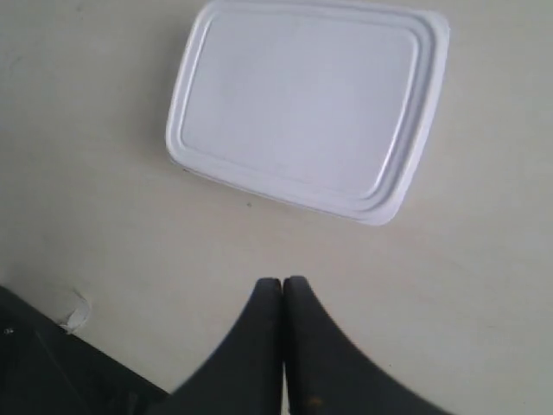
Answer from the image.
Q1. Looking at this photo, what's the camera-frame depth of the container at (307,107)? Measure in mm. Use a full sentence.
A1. The container at (307,107) is at a depth of 300 mm.

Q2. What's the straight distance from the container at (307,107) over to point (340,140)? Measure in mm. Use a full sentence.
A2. Measured point to point, the container at (307,107) and point (340,140) are 36 mm apart.

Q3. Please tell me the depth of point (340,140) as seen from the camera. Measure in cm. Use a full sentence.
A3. The distance from the camera to point (340,140) is 28.6 cm.

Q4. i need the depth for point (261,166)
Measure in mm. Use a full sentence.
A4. Point (261,166) sits 309 mm from the camera.

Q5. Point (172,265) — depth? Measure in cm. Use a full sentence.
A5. Looking through the camera, point (172,265) is about 40.7 cm away.

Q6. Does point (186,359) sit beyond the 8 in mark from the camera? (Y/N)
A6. Y.

